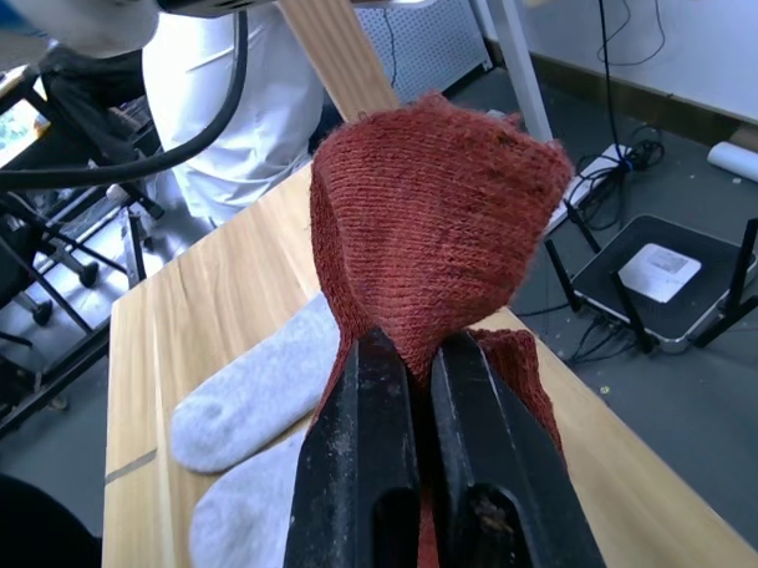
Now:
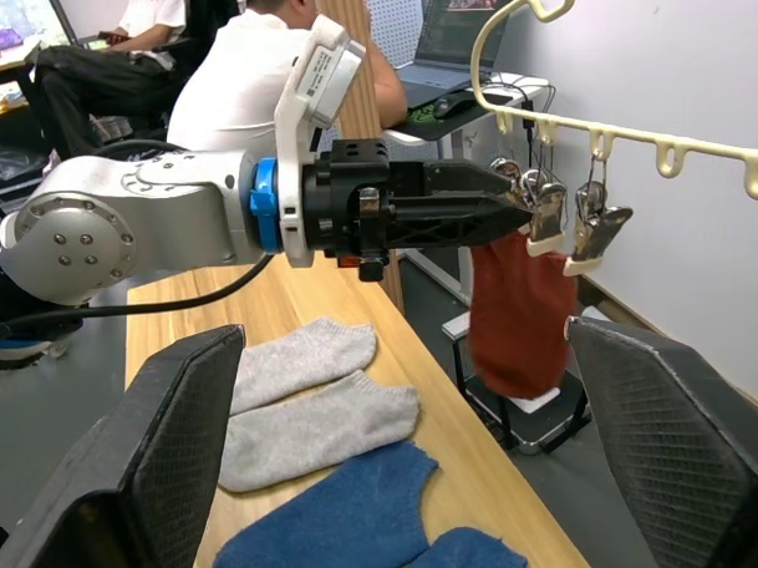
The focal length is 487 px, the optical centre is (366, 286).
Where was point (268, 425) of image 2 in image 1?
[271, 482]
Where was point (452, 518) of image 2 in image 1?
out of view
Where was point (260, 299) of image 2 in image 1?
[255, 275]
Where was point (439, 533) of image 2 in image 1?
out of view
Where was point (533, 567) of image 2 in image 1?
out of view
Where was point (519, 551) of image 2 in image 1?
out of view
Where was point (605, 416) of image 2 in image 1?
on the gripper
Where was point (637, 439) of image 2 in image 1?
on the gripper
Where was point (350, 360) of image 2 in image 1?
hidden
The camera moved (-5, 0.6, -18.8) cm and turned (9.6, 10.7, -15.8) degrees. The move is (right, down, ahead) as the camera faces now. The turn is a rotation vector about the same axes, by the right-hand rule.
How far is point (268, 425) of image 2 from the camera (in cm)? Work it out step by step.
Same point in image 1: (271, 482)
Lens distortion: small
Without the rotation = (271, 482) rotated by (-9.6, -10.7, 15.8) degrees = (88, 548)
Shift in x = 88 - 268 = -180 px
Pixels from centre = 88 - 366 = -278 px
Depth = (focal length * move right - pixels from centre * move ahead) / shift = (487 * (-5) - (-278) * (-18.8)) / (-180) = (-2435 - 5226.4) / (-180) = -7661.4 / (-180) = 42.6 cm
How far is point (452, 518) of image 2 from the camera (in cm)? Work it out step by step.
Same point in image 1: out of view, so can't triangulate
Depth ~ 34.9 cm
